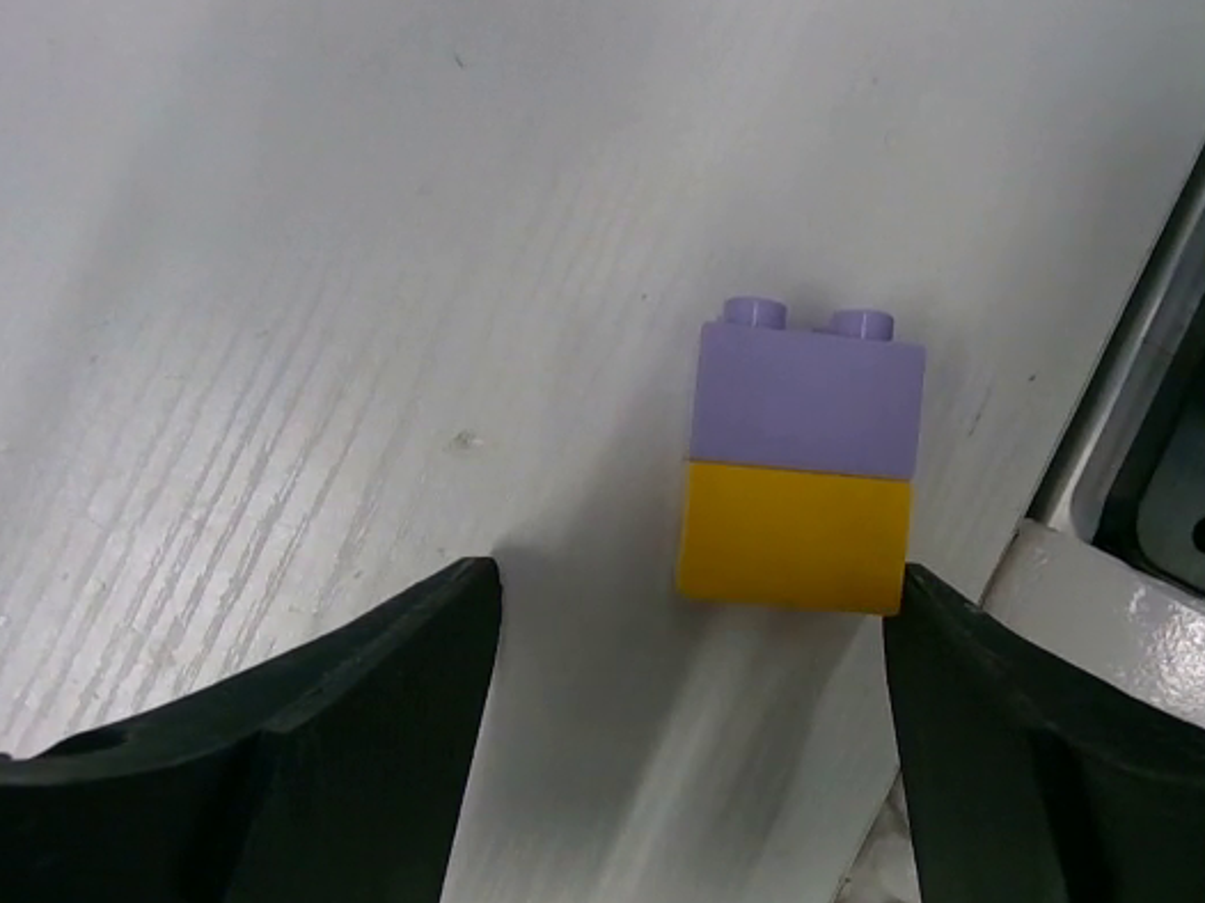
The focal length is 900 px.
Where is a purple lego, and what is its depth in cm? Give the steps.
Position in the image: (814, 402)
Opposite edges: (697, 376), (920, 398)
Span in the image = sqrt((920 - 697)**2 + (398 - 376)**2) = 224 px
Physical span ~ 3.1 cm
Distance from the camera = focal length * physical span / span in the image = 900 * 3.1 / 224 = 12.5 cm
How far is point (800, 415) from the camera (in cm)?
12.5
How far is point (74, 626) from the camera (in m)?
0.146
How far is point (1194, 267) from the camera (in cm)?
15.8
